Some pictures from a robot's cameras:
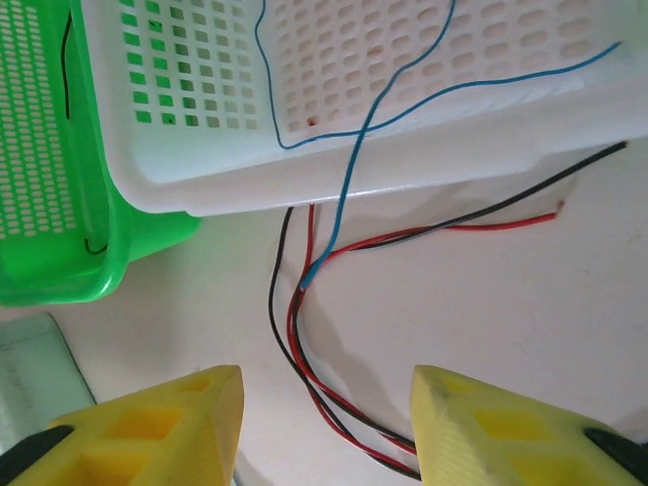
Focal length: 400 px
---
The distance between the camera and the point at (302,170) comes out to six inches.
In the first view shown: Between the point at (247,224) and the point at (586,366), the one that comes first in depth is the point at (586,366).
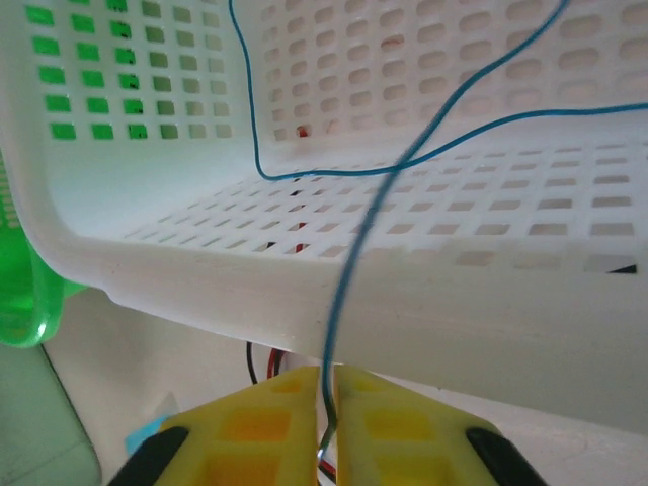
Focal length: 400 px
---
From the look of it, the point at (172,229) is five inches from the camera.
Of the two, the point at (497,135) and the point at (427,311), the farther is the point at (497,135).
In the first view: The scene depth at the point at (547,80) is seven inches.
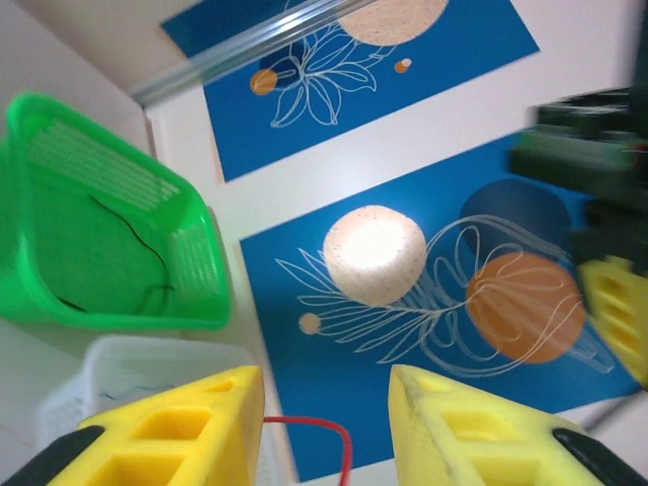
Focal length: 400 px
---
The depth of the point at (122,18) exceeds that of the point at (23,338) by twelve inches.
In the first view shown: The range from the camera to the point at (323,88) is ten inches.
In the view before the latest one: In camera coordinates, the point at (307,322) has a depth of three inches.
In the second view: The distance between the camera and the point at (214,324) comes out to four inches.
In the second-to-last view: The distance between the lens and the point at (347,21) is seven inches.
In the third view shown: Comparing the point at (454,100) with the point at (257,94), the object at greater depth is the point at (257,94).
